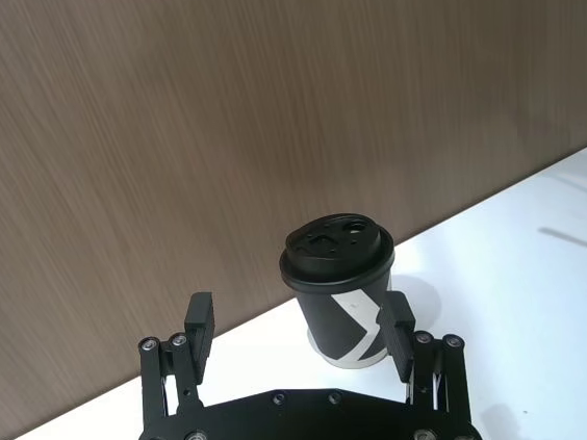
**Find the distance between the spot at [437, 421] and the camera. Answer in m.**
About 0.125 m.

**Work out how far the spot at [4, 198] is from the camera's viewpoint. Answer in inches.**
About 11.7 in.

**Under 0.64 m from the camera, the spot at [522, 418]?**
Yes.

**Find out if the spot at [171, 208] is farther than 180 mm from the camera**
Yes.

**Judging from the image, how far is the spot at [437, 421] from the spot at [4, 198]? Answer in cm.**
About 32.1 cm.

